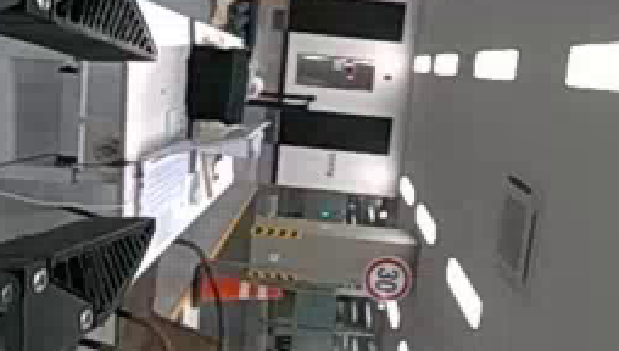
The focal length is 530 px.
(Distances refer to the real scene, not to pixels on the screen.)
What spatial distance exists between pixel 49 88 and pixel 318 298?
951.3 cm

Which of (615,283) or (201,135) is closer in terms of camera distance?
(201,135)

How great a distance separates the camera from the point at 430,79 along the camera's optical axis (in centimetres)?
783.2

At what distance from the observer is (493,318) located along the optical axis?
177.85 inches

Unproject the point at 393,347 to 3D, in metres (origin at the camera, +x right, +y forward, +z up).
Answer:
(1.403, 8.913, -2.843)

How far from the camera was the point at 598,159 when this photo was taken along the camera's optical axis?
300.5 cm

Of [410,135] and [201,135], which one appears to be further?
[410,135]

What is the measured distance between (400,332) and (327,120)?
3806mm

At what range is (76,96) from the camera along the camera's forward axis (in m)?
2.122

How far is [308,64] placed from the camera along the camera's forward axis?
934.2 centimetres

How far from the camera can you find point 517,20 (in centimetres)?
440.2

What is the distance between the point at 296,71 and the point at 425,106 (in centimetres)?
258.3

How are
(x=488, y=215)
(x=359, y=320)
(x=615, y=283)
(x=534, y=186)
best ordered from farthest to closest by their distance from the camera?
(x=359, y=320), (x=488, y=215), (x=534, y=186), (x=615, y=283)

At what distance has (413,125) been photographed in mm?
8911

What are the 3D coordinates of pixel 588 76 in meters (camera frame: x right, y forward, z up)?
(1.739, 3.180, 0.615)

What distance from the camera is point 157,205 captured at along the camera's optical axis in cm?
123.6

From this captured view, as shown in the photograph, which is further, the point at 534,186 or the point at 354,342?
the point at 354,342

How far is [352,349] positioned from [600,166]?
29.181ft

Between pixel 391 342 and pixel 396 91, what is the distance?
4345 mm

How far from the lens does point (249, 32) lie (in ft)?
17.572

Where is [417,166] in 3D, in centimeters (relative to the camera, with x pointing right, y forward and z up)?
(168.7, 815.9, 14.0)

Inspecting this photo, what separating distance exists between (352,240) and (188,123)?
627.0cm

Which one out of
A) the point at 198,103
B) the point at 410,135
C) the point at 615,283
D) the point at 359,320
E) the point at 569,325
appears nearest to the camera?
the point at 198,103
